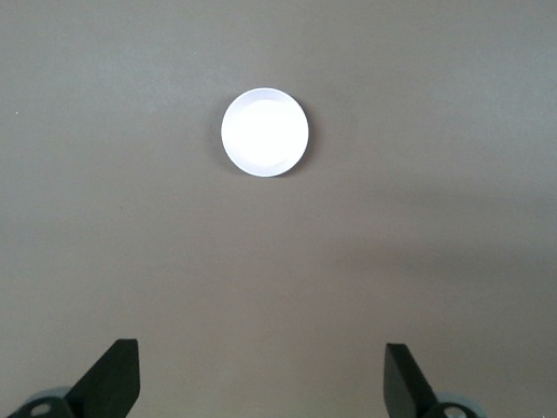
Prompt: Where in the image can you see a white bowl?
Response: column 265, row 130

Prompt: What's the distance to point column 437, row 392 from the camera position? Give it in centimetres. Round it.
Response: 67 cm.

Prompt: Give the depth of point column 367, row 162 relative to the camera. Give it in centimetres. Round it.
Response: 62 cm.

